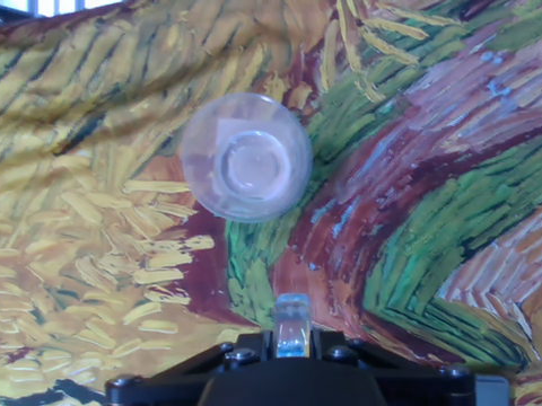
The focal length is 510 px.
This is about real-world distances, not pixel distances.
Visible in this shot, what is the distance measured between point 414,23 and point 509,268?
234mm

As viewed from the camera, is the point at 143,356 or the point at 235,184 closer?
the point at 235,184

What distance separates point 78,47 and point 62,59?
17 millimetres

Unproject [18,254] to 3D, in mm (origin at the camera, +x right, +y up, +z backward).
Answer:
(-215, -44, -452)

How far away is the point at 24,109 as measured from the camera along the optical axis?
448 mm

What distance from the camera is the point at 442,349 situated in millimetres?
444

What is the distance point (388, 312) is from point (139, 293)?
21.9 centimetres

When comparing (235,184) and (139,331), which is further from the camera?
(139,331)

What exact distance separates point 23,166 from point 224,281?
195 millimetres

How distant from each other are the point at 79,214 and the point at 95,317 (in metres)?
0.089

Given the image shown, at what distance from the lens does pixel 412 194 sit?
1.468ft

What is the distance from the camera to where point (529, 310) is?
44.5 centimetres

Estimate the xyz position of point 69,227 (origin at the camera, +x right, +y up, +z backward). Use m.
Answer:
(-0.173, -0.021, -0.451)

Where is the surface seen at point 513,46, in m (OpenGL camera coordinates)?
(0.216, 0.140, -0.445)

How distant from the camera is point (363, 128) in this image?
0.448 meters

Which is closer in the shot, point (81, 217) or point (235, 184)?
point (235, 184)

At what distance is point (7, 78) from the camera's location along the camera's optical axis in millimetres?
450

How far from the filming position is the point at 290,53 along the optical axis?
44.5cm

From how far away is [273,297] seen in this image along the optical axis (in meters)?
0.449

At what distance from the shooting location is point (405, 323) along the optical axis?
448mm

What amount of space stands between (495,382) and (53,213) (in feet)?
1.332
